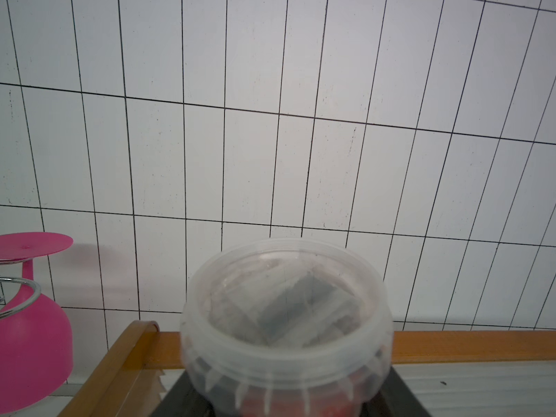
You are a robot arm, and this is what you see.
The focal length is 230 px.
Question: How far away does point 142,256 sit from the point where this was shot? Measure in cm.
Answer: 38.3 centimeters.

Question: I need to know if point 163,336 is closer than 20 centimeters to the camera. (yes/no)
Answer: Yes.

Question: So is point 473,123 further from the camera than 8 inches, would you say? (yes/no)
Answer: Yes.

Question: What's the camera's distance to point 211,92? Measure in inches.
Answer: 12.8 inches.

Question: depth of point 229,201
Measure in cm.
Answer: 36.4 centimeters.

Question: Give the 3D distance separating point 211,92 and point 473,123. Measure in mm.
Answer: 384 millimeters.

